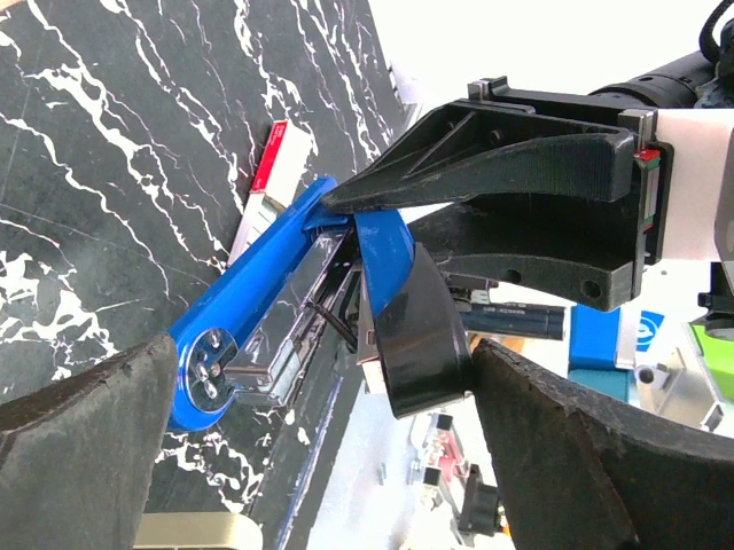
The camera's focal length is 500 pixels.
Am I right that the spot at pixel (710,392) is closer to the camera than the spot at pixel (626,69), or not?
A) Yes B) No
B)
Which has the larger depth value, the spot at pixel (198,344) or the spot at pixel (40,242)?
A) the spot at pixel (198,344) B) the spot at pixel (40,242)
B)
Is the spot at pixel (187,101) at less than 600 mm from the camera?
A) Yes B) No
A)
